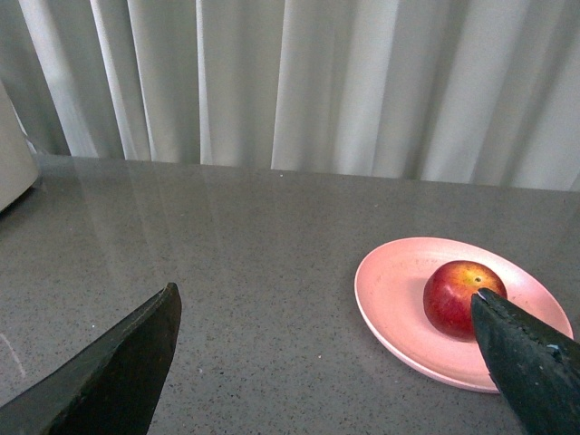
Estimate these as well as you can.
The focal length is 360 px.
<question>distance camera the point at (280, 163)
I need it in inches. Tell me briefly.</question>
<answer>From the viewpoint of this photo, the point at (280, 163) is 29 inches away.</answer>
<question>Between the point at (415, 383) and the point at (127, 166), what's the distance? I need it in inches. Tell me briefly.</question>
<answer>The point at (415, 383) and the point at (127, 166) sit about 27 inches from each other.</answer>
<question>distance camera the point at (415, 383)
I need it in inches. Tell me briefly.</question>
<answer>The range from the camera to the point at (415, 383) is 13 inches.</answer>
